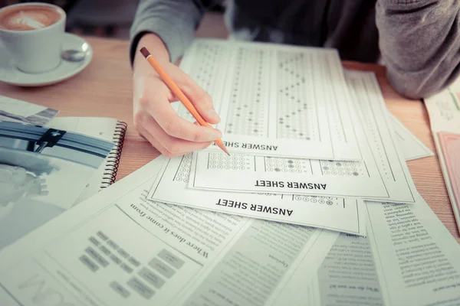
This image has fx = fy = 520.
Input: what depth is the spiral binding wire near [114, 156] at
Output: About 55.6 cm.
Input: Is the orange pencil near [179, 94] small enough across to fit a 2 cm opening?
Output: Yes.
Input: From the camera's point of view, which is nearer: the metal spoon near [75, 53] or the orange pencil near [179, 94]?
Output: The nearer one is the orange pencil.
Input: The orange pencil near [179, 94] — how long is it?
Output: 14.9 cm or so.
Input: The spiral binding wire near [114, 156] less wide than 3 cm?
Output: Yes.
